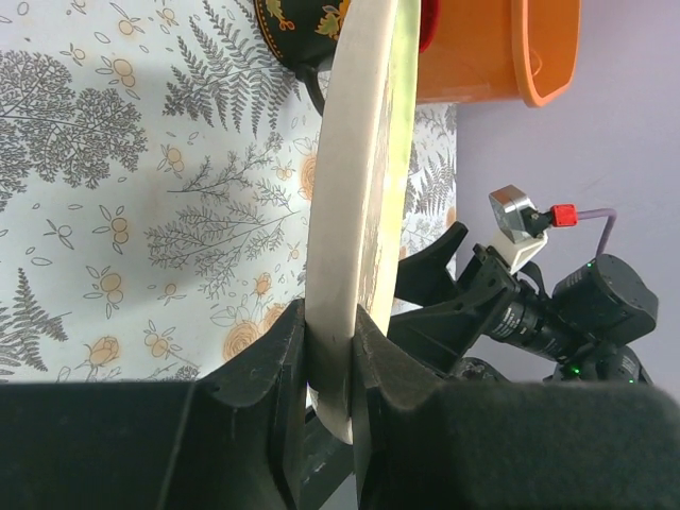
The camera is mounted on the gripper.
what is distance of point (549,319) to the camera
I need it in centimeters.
roughly 38.7 centimeters
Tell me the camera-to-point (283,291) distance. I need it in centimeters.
roughly 39.0 centimeters
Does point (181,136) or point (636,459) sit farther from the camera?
point (181,136)
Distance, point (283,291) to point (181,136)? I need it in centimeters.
roughly 16.5 centimeters
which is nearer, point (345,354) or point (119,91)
point (345,354)
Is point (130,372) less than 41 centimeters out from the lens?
yes
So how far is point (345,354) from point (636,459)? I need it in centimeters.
roughly 9.1 centimeters
